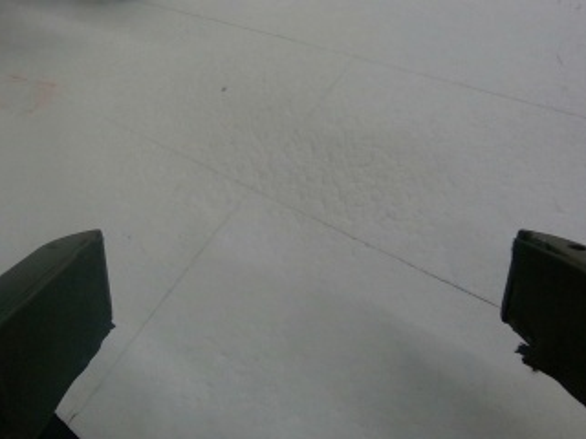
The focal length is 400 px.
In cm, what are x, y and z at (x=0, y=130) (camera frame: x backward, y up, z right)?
(-21.4, 5.0, -16.6)

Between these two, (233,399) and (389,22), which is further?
(389,22)

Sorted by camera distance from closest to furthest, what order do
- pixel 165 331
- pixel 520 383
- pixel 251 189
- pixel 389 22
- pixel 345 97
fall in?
1. pixel 520 383
2. pixel 165 331
3. pixel 251 189
4. pixel 345 97
5. pixel 389 22

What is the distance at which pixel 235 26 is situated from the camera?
0.232 metres

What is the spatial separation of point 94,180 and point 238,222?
0.080 m

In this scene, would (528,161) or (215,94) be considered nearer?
(528,161)

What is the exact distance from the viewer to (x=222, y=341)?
0.460 feet

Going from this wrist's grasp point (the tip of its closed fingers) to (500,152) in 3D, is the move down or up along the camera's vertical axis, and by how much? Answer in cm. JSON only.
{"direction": "up", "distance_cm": 3.6}

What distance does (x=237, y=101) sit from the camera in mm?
199

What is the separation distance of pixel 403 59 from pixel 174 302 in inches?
6.21

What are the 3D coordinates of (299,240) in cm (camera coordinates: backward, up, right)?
(-15.6, -0.8, 0.2)

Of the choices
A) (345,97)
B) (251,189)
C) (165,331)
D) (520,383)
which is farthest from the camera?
(345,97)

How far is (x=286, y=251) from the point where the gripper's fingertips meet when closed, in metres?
0.042

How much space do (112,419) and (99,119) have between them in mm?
150

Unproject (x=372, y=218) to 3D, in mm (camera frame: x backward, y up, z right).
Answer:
(-157, 0, 31)

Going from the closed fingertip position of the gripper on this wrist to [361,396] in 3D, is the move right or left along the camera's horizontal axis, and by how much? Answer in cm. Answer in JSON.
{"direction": "right", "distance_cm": 2.0}

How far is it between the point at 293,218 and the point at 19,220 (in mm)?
132

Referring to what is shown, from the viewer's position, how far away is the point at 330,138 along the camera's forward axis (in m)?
0.180

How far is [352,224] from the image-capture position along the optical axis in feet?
0.515

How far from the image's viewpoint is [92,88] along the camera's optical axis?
221 mm

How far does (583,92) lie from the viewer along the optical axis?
17.6cm

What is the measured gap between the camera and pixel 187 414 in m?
0.130

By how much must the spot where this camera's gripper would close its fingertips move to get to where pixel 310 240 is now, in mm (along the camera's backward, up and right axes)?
(-43, 0, 5)

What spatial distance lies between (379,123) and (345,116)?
16 mm

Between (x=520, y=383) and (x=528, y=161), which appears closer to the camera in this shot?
(x=520, y=383)

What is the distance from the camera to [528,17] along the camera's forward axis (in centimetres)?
20.4

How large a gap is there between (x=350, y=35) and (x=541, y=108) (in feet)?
0.324
